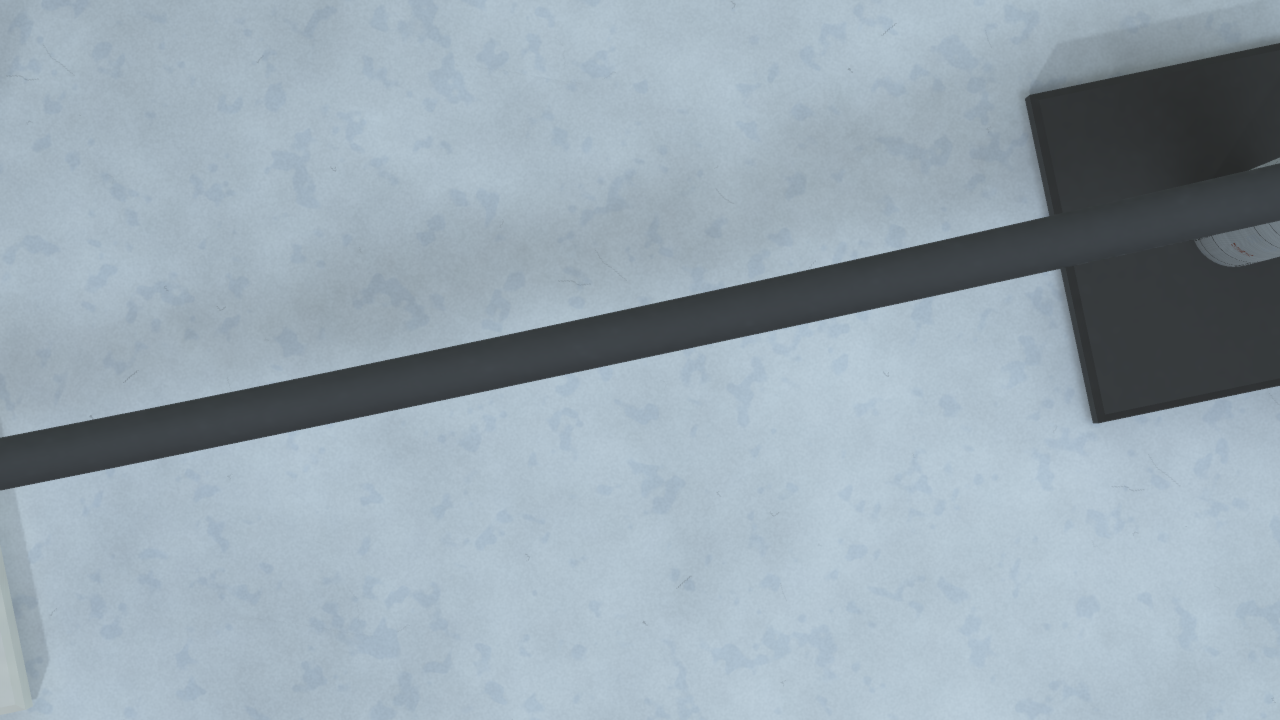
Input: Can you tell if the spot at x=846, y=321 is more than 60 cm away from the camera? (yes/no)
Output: yes
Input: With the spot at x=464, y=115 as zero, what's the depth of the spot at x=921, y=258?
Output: -18 cm
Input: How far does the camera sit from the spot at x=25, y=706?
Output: 91 cm
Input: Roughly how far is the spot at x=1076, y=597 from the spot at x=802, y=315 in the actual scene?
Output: 20 cm
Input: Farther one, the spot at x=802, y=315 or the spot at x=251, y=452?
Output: the spot at x=251, y=452
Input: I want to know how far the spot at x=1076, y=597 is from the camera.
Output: 92 cm
